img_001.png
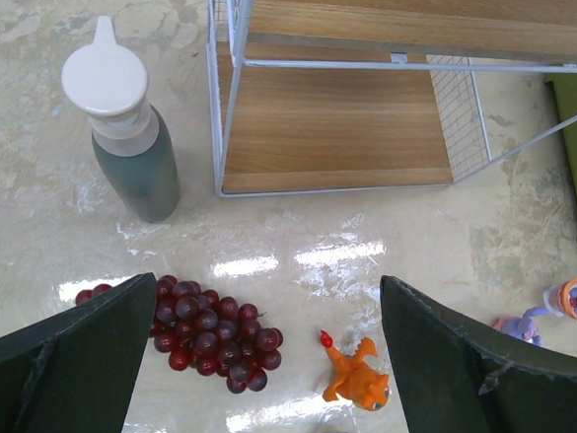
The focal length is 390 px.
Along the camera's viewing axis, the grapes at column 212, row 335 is 33.4 centimeters out.
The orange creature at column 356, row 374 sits 38.1 centimeters from the camera.
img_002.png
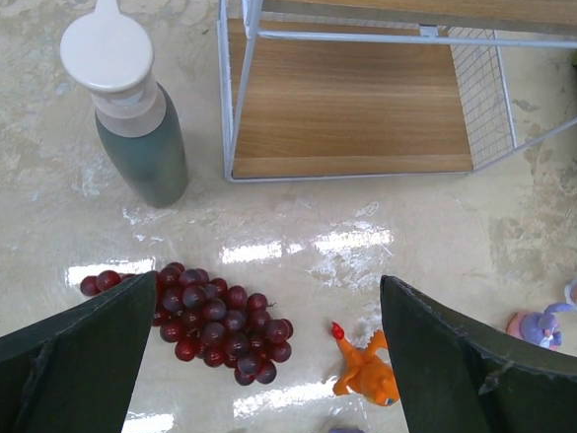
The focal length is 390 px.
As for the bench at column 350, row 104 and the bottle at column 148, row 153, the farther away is the bench.
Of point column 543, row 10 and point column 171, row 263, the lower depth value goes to point column 543, row 10.
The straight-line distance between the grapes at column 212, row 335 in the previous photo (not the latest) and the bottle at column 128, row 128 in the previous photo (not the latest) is 18.5 centimeters.
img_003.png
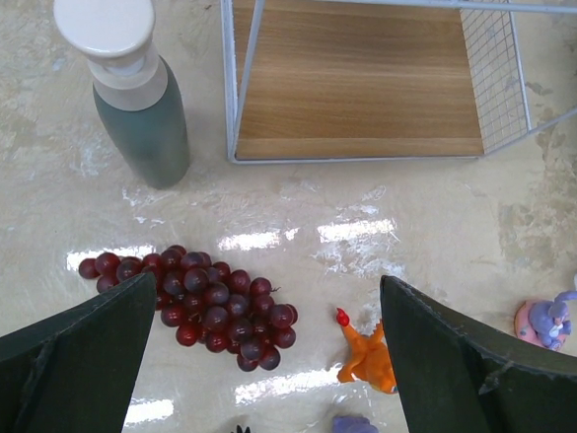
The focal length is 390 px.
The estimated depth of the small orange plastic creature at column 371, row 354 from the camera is 36.5 centimeters.
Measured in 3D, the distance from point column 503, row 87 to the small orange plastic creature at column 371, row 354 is 37.8 centimeters.
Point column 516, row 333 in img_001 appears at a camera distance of 42.3 centimeters.
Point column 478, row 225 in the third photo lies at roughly 44.9 centimeters from the camera.
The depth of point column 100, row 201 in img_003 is 37.2 centimeters.
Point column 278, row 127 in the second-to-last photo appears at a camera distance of 42.1 centimeters.
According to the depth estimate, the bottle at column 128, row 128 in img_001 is 26.0 centimeters from the camera.
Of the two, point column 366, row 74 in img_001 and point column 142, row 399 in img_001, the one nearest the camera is point column 142, row 399 in img_001.
